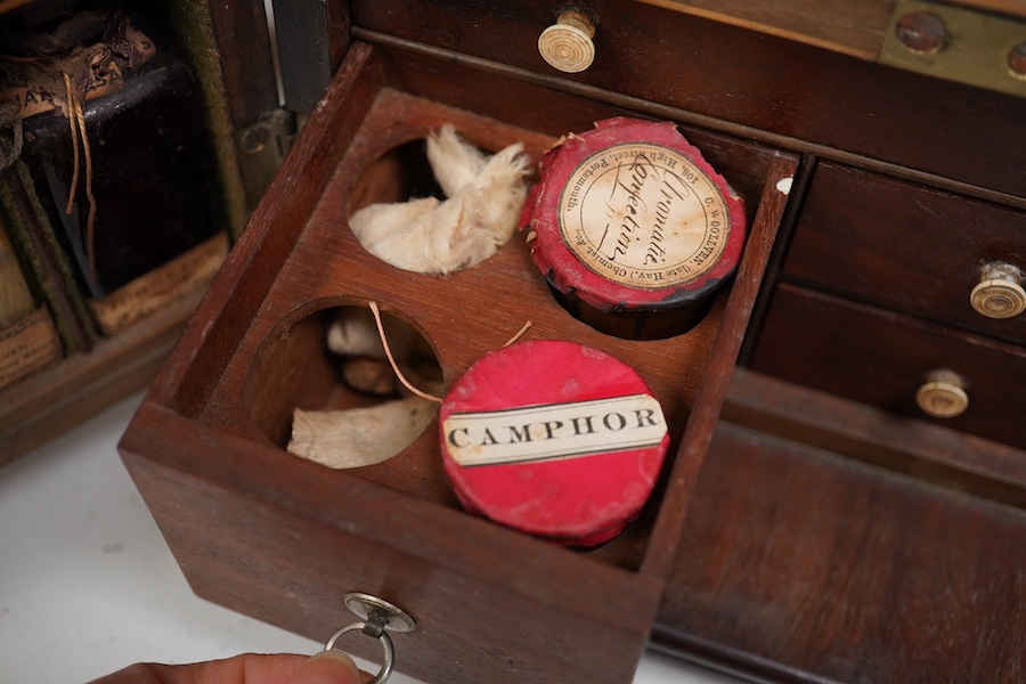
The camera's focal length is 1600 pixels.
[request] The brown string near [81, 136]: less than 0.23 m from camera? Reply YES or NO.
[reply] NO
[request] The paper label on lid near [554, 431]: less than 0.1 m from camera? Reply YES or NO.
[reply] NO
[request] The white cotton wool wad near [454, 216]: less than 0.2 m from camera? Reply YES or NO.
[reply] NO
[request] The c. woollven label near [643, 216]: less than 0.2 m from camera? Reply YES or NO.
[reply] NO
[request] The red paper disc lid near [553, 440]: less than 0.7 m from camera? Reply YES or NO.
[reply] YES
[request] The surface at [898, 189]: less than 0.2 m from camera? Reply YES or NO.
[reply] NO
